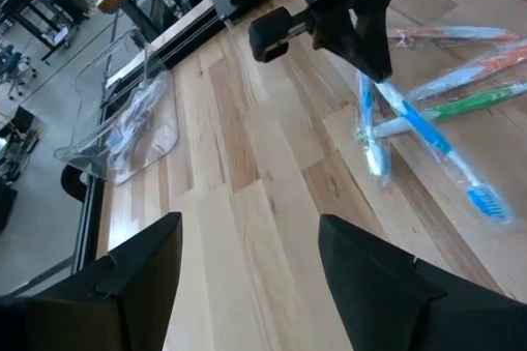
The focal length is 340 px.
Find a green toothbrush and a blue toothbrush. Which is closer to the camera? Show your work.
Green toothbrush: at (479, 101), depth ≈ 27.8 cm
Blue toothbrush: at (485, 198), depth ≈ 24.1 cm
Compare the depths: 24.1 < 27.8
Closer: blue toothbrush
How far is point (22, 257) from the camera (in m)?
2.59
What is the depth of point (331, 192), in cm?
32.1
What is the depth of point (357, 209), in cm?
29.7
